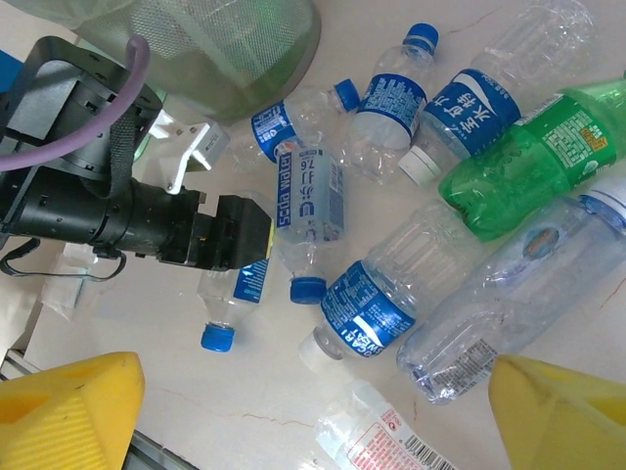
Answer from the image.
Operator: After turning this image 90 degrees to the left, is the green bottle seen at (559, 146) in the bottom or top half?
Robot: top
Operator: Suppose the picture is rotated 180 degrees. Which side of the gripper would the green bottle seen at (559, 146) then be on, right or left?
Robot: left
Operator: Hit the blue-labelled bottle seen at (561, 254) sideways toward the nearest side edge of the frame. Which way is that, left or right?
Robot: right
